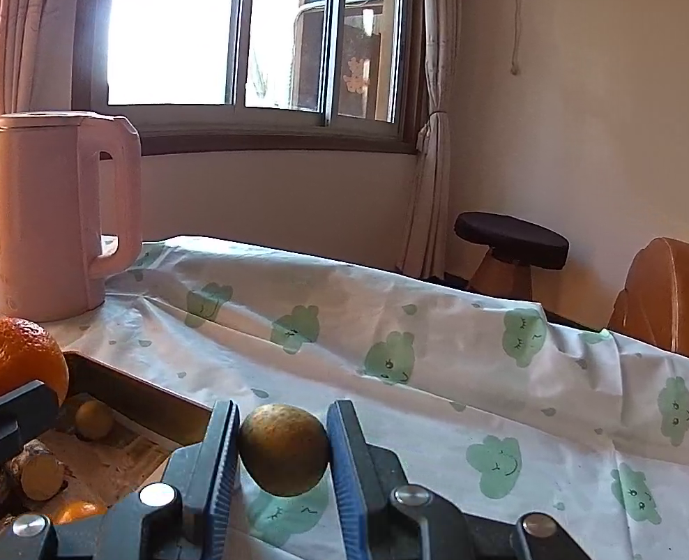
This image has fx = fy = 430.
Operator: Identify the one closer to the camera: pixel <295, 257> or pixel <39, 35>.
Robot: Pixel <295, 257>.
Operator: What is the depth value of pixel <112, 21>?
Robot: 0.971 m.
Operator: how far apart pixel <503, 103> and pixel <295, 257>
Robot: 2.282 m.
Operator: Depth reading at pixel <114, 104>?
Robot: 1.056 m.
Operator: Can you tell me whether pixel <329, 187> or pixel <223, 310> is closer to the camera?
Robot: Pixel <223, 310>.
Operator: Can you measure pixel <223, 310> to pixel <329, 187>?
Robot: 1.506 m.
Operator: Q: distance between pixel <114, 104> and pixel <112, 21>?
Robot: 0.274 m.
